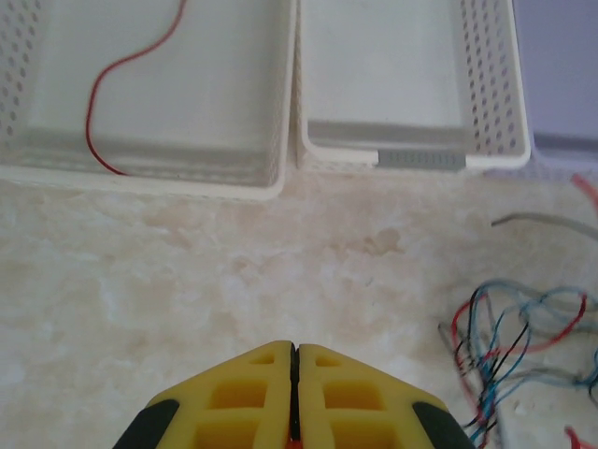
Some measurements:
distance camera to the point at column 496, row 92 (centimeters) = 36.5
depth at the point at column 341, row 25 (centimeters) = 41.6
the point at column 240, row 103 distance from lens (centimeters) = 38.2
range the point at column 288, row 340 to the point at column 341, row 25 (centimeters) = 34.8
